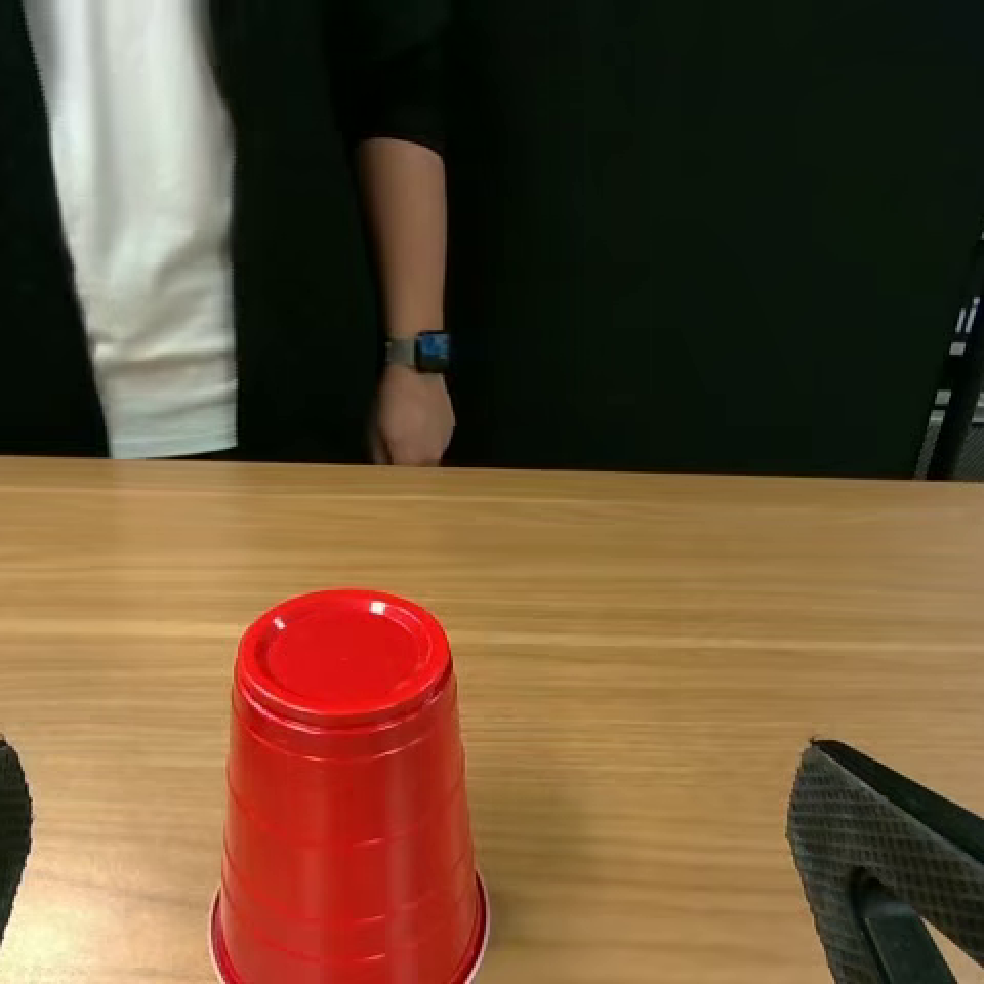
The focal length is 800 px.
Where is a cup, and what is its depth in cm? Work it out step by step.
Position in the image: (351, 886)
Endpoints: (228, 787), (464, 787)
Apparent size = 464 - 228 = 236 px
True size ≈ 7.0 cm
Depth = focal length * true size / apparent size = 800 * 7.0 / 236 = 23.7 cm
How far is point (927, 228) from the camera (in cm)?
69.9
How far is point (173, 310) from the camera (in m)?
0.63
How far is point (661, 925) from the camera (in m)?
0.28
